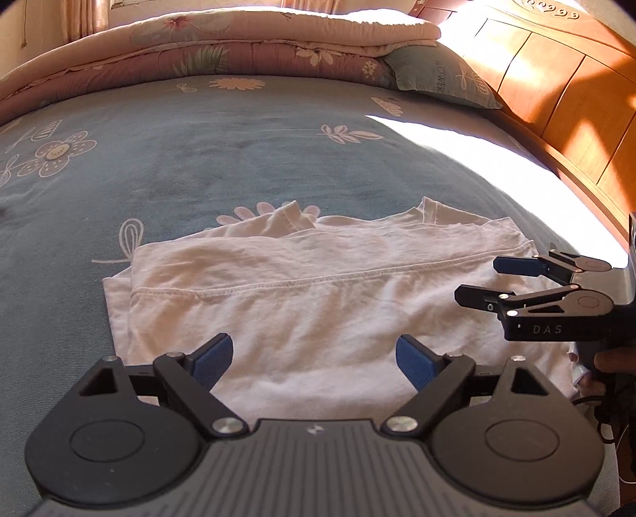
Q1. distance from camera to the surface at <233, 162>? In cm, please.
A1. 35.9 cm.

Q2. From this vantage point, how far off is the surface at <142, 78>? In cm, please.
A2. 61.3 cm.

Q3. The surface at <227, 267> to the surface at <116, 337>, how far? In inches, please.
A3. 4.2 in.

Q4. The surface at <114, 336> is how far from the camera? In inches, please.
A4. 6.8 in.

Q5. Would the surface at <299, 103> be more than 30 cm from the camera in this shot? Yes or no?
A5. Yes.

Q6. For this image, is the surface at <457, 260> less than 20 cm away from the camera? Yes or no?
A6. No.

